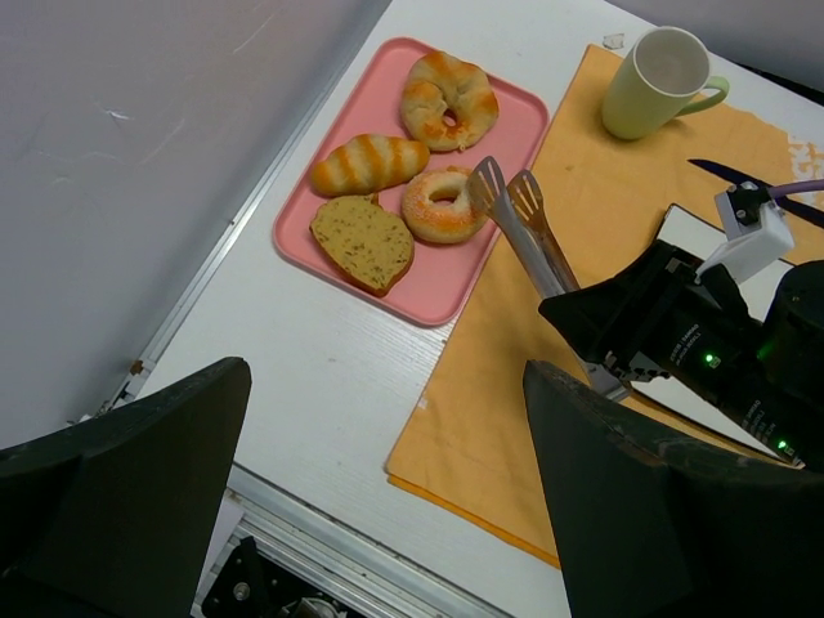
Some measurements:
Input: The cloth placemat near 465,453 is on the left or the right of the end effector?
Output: right
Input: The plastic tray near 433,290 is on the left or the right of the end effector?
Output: right
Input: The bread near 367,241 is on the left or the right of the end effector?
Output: left
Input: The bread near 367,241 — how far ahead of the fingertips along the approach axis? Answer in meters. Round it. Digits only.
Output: 0.31
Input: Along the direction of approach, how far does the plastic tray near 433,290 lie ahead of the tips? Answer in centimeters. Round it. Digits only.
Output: 28
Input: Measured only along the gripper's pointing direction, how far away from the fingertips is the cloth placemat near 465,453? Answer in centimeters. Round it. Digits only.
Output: 13
